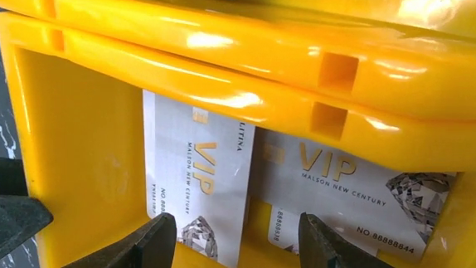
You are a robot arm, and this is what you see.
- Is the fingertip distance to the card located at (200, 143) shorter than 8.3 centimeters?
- yes
